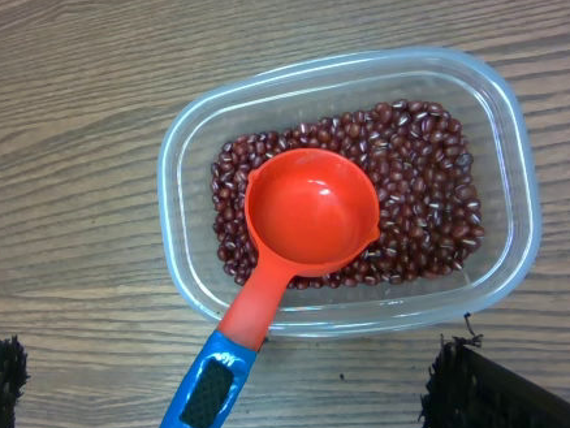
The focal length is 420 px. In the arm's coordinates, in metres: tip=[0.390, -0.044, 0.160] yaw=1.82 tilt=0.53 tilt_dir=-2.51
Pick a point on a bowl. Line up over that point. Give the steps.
Bowl: at (307, 91)
Spot straight below the gripper: (278, 300)
Error right in the image ≈ 0.013 m
Error up in the image ≈ 0.096 m
Image right, in the arm's axes = (cos(yaw), sin(yaw)) = (cos(1.82), sin(1.82)) = (-0.247, 0.969)
Image up, in the arm's axes = (-sin(yaw), cos(yaw)) = (-0.969, -0.247)
Move = error right × image right + error up × image up = 0.013 × (-0.247, 0.969) + 0.096 × (-0.969, -0.247) = (-0.096, -0.011) m
Goal = tip + move = (0.390, -0.044) + (-0.096, -0.011) = (0.294, -0.055) m
Distance to move = √((-0.096)² + (-0.011)²) = 0.097 m
Already lined up (within 0.02 m)? 0.097 ≥ 0.02, so no
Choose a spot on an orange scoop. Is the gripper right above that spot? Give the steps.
Orange scoop: at (310, 193)
Spot straight below the gripper: (278, 300)
Error right in the image ≈ 0.013 m
Error up in the image ≈ 0.050 m
Image right, in the arm's axes = (cos(yaw), sin(yaw)) = (cos(1.82), sin(1.82)) = (-0.247, 0.969)
Image up, in the arm's axes = (-sin(yaw), cos(yaw)) = (-0.969, -0.247)
Move = error right × image right + error up × image up = 0.013 × (-0.247, 0.969) + 0.050 × (-0.969, -0.247) = (-0.052, 0.000) m
Goal = tip + move = (0.390, -0.044) + (-0.052, 0.000) = (0.338, -0.044) m
Distance to move = √((-0.052)² + 0.000²) = 0.052 m
Lined up (within 0.02 m)? 0.052 ≥ 0.02, so no
